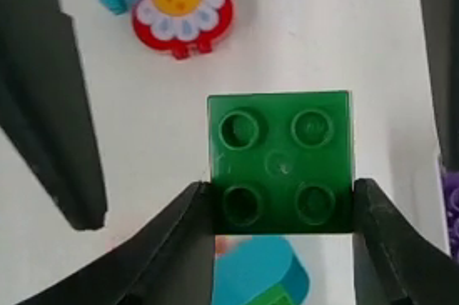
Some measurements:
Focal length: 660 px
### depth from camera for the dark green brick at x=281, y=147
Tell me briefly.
The depth of the dark green brick at x=281, y=147 is 145 mm.

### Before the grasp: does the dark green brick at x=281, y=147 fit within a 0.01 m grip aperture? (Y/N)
N

